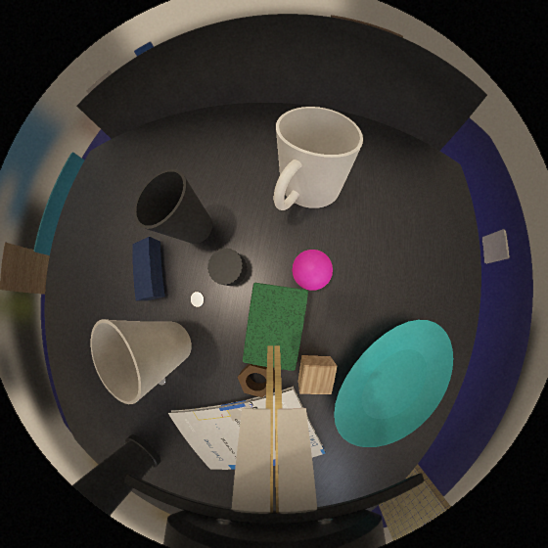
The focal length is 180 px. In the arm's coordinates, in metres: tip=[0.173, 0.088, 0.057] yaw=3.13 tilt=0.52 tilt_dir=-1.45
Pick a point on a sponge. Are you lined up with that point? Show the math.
Sponge: pixel (275, 324)
Going straight down, the gripper lands at: (278, 335)
Offset right in the picture ≈ -0.002 m
Offset up in the picture ≈ 0.011 m
Picture right, in the arm's axes = (cos(yaw), sin(yaw)) = (cos(3.13), sin(3.13)) = (-1.000, 0.012)
Picture up, in the arm's axes = (-sin(yaw), cos(yaw)) = (-0.012, -1.000)
Move = offset right × picture right + offset up × picture up = -0.002 × (-1.000, 0.012) + 0.011 × (-0.012, -1.000) = (0.002, -0.011) m
Goal = tip + move = (0.173, 0.088) + (0.002, -0.011) = (0.175, 0.077) m
Distance to move = √(0.002² + (-0.011)²) = 0.011 m
Lined up (within 0.02 m)? 0.011 < 0.02, so yes
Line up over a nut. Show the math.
Nut: pixel (251, 384)
Going straight down, the gripper lands at: (278, 335)
Offset right in the picture ≈ -0.033 m
Offset up in the picture ≈ -0.068 m
Picture right, in the arm's axes = (cos(yaw), sin(yaw)) = (cos(3.13), sin(3.13)) = (-1.000, 0.012)
Picture up, in the arm's axes = (-sin(yaw), cos(yaw)) = (-0.012, -1.000)
Move = offset right × picture right + offset up × picture up = -0.033 × (-1.000, 0.012) + (-0.068) × (-0.012, -1.000) = (0.034, 0.068) m
Goal = tip + move = (0.173, 0.088) + (0.034, 0.068) = (0.207, 0.156) m
Distance to move = √(0.034² + 0.068²) = 0.076 m
Lined up before the move (within 0.02 m)? 0.076 ≥ 0.02, so no
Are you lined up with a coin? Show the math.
Coin: pixel (197, 298)
Going straight down, the gripper lands at: (278, 335)
Offset right in the picture ≈ -0.102 m
Offset up in the picture ≈ 0.034 m
Picture right, in the arm's axes = (cos(yaw), sin(yaw)) = (cos(3.13), sin(3.13)) = (-1.000, 0.012)
Picture up, in the arm's axes = (-sin(yaw), cos(yaw)) = (-0.012, -1.000)
Move = offset right × picture right + offset up × picture up = -0.102 × (-1.000, 0.012) + 0.034 × (-0.012, -1.000) = (0.102, -0.035) m
Goal = tip + move = (0.173, 0.088) + (0.102, -0.035) = (0.275, 0.053) m
Distance to move = √(0.102² + (-0.035)²) = 0.108 m
Lined up (within 0.02 m)? 0.108 ≥ 0.02, so no
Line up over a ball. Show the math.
Ball: pixel (312, 269)
Going straight down, the gripper lands at: (278, 335)
Offset right in the picture ≈ 0.033 m
Offset up in the picture ≈ 0.063 m
Picture right, in the arm's axes = (cos(yaw), sin(yaw)) = (cos(3.13), sin(3.13)) = (-1.000, 0.012)
Picture up, in the arm's axes = (-sin(yaw), cos(yaw)) = (-0.012, -1.000)
Move = offset right × picture right + offset up × picture up = 0.033 × (-1.000, 0.012) + 0.063 × (-0.012, -1.000) = (-0.034, -0.063) m
Goal = tip + move = (0.173, 0.088) + (-0.034, -0.063) = (0.139, 0.025) m
Distance to move = √((-0.034)² + (-0.063)²) = 0.072 m
Lined up before the move (within 0.02 m)? 0.072 ≥ 0.02, so no
